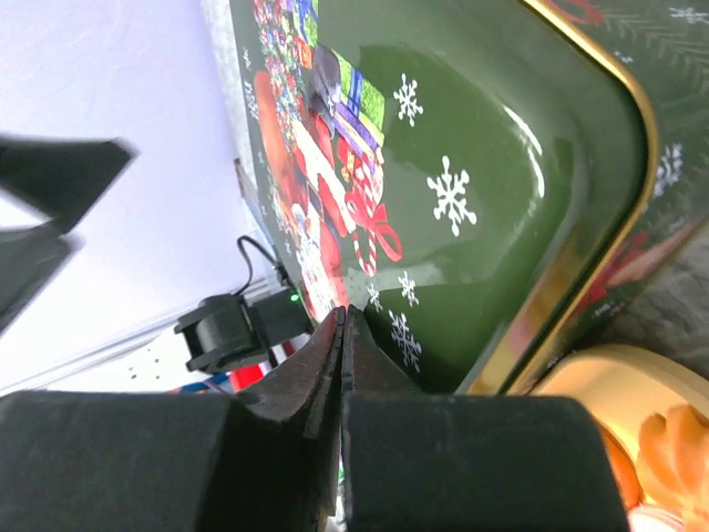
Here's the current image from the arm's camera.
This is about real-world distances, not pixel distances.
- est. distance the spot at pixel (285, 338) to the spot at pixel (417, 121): 19.1 inches
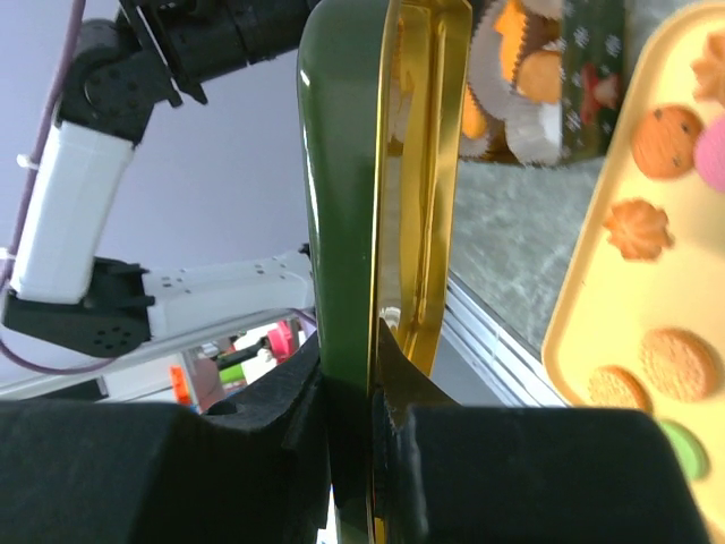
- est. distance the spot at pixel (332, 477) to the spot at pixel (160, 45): 13.4 inches
